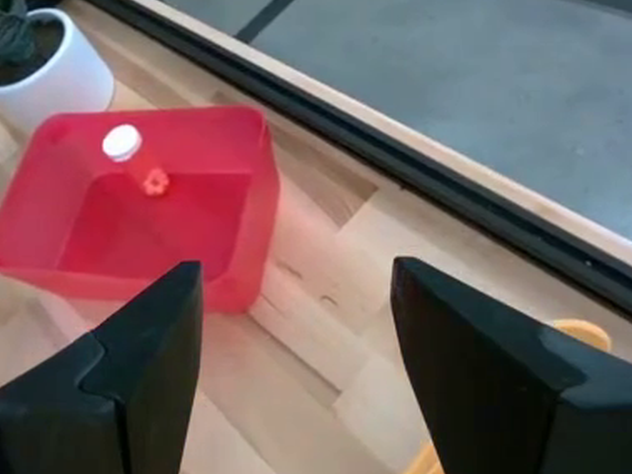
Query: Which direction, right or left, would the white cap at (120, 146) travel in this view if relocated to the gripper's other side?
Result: right
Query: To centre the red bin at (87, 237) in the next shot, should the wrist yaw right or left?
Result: left
